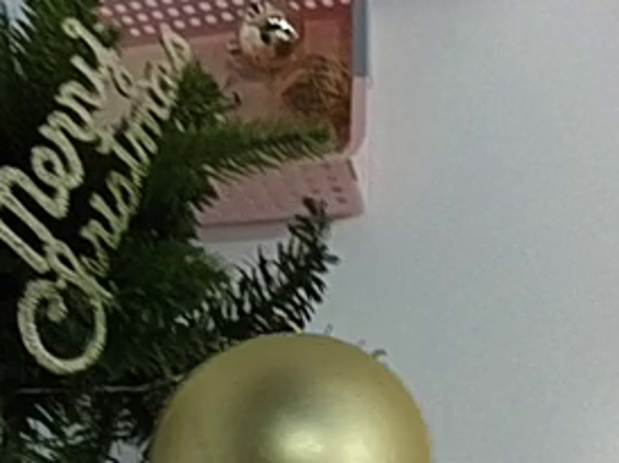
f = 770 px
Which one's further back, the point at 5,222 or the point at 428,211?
point at 428,211
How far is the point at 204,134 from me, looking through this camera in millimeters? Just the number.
254
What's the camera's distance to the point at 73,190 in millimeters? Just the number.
219
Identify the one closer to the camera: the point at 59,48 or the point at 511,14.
point at 59,48
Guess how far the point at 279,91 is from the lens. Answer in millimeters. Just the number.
616
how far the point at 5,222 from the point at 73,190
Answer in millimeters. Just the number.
26
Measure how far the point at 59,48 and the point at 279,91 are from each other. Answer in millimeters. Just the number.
406
